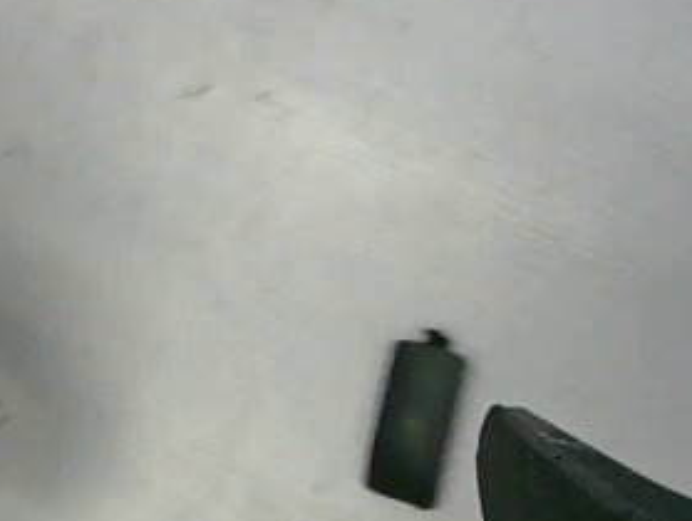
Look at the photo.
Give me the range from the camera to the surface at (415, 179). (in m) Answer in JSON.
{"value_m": 0.357}
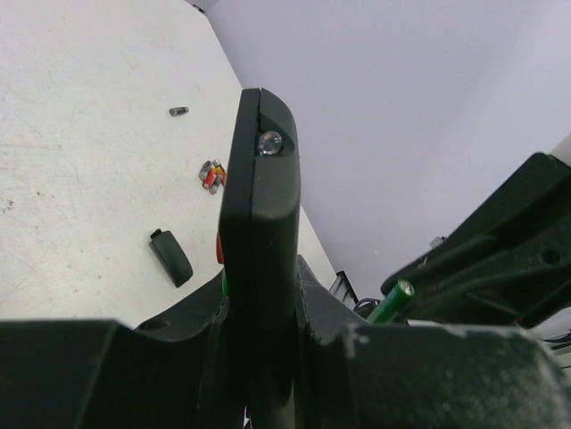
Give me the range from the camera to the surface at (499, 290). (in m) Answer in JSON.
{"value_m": 0.196}
